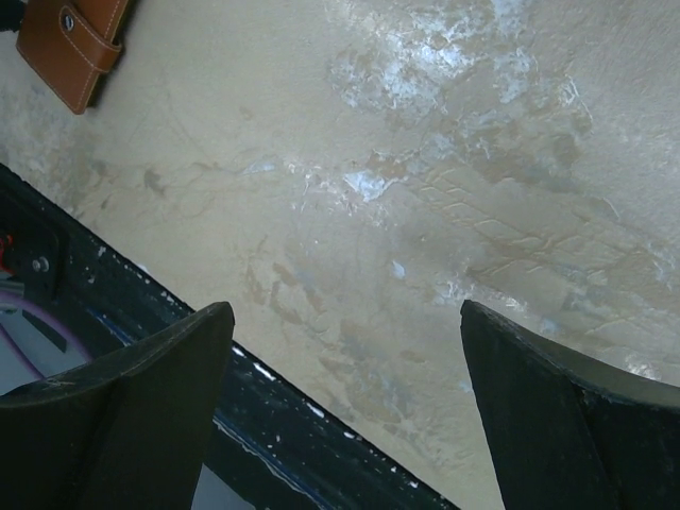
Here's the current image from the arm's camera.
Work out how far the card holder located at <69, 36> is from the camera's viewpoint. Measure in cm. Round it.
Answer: 26 centimeters
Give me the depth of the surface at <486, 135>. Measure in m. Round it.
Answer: 0.19 meters
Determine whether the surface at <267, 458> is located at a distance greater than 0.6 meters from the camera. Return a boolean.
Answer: False
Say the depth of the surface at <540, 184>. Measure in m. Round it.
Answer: 0.18 meters
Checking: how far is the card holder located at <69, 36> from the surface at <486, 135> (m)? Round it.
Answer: 0.27 meters
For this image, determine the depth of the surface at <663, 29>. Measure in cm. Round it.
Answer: 15 centimeters
